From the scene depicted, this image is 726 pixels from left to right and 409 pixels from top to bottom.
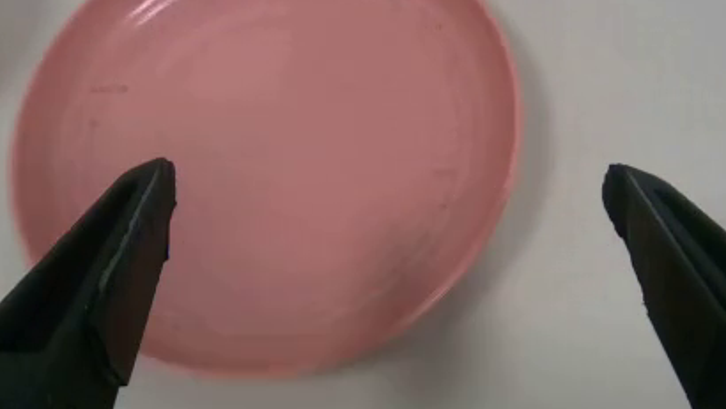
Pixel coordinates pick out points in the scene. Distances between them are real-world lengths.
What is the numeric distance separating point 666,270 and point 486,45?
0.480 ft

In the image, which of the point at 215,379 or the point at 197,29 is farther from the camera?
the point at 197,29

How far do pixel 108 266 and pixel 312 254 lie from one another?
129mm

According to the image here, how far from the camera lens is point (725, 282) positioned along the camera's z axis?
3.50 inches

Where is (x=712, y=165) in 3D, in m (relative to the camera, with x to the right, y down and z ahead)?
(0.130, -0.015, 0.220)

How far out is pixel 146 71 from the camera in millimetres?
249

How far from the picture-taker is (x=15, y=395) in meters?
0.067

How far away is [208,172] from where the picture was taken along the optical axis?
231 mm

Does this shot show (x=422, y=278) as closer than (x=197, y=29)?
Yes

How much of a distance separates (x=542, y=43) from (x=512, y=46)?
13 millimetres

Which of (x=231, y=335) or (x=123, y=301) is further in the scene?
(x=231, y=335)

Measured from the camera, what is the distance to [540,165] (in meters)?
0.224

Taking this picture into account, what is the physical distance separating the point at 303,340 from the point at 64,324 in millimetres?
131

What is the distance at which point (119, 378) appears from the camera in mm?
89

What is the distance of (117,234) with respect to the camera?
95 millimetres

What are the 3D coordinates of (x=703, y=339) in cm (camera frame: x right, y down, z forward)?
(5.1, 2.0, 8.9)

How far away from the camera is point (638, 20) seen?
0.248 metres

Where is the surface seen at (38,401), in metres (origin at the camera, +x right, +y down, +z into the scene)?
(-0.038, 0.023, 0.067)

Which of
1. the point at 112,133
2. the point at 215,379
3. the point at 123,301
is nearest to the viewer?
the point at 123,301

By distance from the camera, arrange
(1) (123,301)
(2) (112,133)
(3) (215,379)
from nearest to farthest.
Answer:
1. (1) (123,301)
2. (3) (215,379)
3. (2) (112,133)

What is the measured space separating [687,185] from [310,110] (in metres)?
0.147

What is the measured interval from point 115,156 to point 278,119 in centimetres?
6.9

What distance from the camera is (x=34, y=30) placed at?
0.267 meters
